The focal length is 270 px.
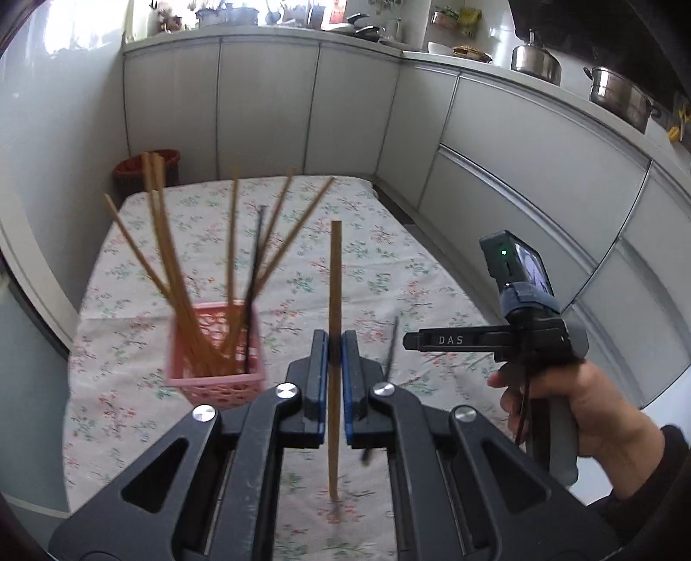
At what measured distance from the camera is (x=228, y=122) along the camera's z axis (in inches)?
34.93

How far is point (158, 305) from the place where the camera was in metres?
0.299

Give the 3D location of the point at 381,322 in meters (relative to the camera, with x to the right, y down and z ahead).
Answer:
(0.063, 0.067, 0.344)

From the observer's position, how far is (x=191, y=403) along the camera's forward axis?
0.181 metres

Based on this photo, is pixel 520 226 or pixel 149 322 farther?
pixel 520 226

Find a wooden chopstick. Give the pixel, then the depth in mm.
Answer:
[335,302], 131 mm

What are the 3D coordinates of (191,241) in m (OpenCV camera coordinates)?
(-0.240, -0.052, 0.400)

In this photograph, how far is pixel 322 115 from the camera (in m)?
1.018

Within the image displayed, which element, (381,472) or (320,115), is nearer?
(381,472)

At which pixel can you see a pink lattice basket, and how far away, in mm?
(216,381), 159 mm

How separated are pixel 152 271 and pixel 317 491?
239mm

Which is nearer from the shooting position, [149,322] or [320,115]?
[149,322]

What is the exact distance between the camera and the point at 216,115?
84.6 centimetres

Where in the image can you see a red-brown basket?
(129, 171)

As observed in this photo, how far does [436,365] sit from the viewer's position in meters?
0.302

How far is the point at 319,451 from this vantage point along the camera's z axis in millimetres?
213

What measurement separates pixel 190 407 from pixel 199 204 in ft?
1.307

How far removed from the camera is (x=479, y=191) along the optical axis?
2.541 feet

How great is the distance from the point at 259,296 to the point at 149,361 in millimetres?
172

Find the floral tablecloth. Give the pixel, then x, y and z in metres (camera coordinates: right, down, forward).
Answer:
[367,268], at (0.054, -0.006, 0.423)

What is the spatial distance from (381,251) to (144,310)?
1.273 ft
